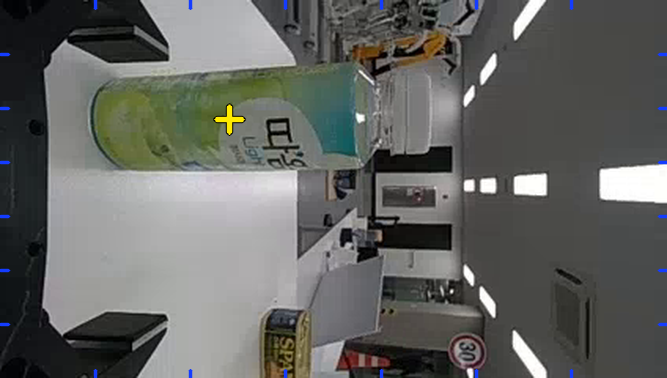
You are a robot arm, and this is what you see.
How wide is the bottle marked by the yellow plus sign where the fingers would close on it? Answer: The bottle marked by the yellow plus sign: about 5.5 centimeters.
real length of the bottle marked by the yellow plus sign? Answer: About 16.6 centimeters, I think.
